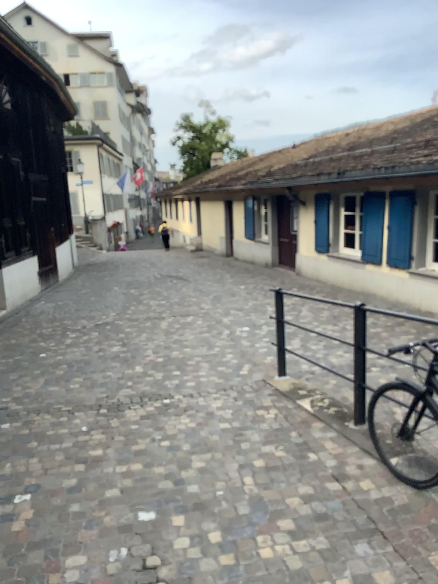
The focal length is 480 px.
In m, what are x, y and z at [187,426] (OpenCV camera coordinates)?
(-0.26, 1.16, 3.94)

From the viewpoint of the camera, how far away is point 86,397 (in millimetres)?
4699

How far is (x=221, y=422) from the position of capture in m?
4.02

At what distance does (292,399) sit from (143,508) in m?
2.03

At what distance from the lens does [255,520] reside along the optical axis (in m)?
2.64

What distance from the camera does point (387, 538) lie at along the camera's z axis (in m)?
2.43

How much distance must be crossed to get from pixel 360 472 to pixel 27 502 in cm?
209

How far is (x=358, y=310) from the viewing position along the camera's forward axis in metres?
3.52

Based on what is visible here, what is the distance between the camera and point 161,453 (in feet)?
11.4

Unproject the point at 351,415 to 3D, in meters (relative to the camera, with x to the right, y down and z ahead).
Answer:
(1.09, 1.06, 3.91)

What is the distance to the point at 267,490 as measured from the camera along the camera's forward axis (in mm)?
2943

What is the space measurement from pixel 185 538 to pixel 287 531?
0.54 meters

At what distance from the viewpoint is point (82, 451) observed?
3535mm

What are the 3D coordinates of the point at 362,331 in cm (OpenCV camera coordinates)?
(108, 34, 356)

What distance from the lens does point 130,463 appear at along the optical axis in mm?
3342
